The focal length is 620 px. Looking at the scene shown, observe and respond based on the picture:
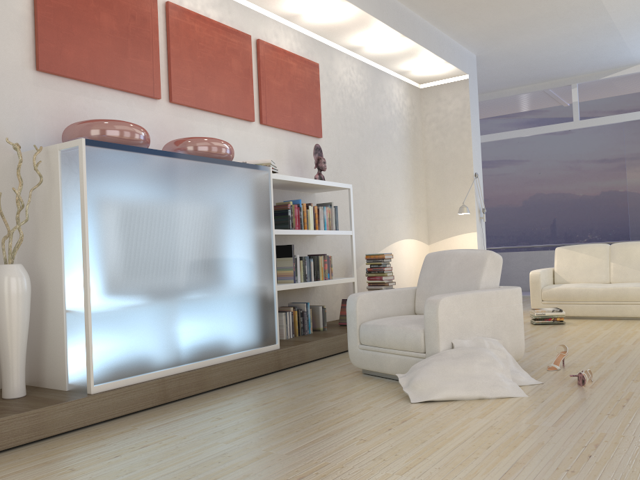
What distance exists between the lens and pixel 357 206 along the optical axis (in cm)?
714

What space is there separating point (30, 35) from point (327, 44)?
3.59 meters

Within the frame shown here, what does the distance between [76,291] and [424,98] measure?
256 inches

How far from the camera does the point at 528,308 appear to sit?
28.3 ft

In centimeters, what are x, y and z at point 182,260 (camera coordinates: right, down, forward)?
(-88, 13, 392)

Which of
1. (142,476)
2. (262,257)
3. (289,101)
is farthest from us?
(289,101)

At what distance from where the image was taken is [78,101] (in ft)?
13.6

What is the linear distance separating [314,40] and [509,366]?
163 inches

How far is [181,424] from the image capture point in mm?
3257

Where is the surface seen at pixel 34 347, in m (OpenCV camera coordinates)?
(-1.68, 0.63, 3.62)

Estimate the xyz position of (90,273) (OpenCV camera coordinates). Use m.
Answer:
(-1.26, 0.18, 3.35)

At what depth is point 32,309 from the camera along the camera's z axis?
143 inches

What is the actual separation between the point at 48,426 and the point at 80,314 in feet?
2.00

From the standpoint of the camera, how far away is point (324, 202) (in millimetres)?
6577

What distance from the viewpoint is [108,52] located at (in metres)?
4.31

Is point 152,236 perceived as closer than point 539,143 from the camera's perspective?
Yes

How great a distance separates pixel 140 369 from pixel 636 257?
608 cm

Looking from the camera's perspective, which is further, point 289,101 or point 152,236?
point 289,101

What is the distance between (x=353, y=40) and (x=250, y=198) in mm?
3159

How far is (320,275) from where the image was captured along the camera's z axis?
5.73 meters

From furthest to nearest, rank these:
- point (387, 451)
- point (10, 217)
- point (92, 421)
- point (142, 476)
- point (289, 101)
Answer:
point (289, 101) → point (10, 217) → point (92, 421) → point (387, 451) → point (142, 476)

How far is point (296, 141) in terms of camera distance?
20.4ft
